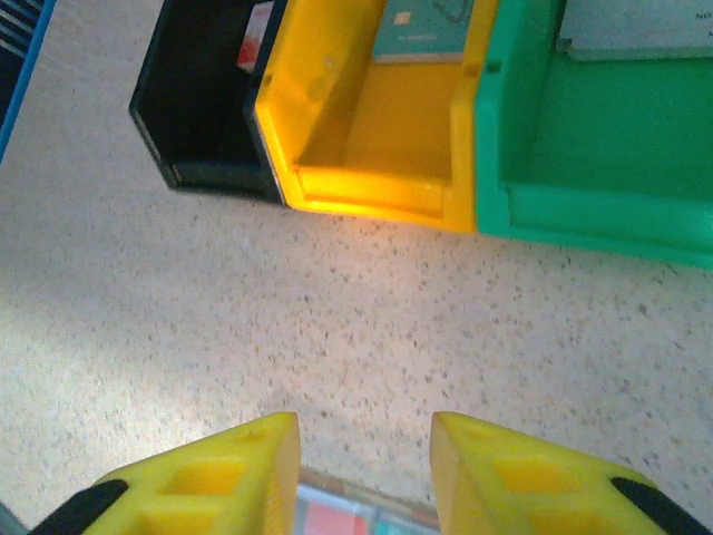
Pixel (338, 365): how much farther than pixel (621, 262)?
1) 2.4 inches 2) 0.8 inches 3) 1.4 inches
1)
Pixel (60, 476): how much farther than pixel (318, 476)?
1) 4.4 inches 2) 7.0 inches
1)
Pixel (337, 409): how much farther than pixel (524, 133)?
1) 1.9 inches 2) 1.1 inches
1)
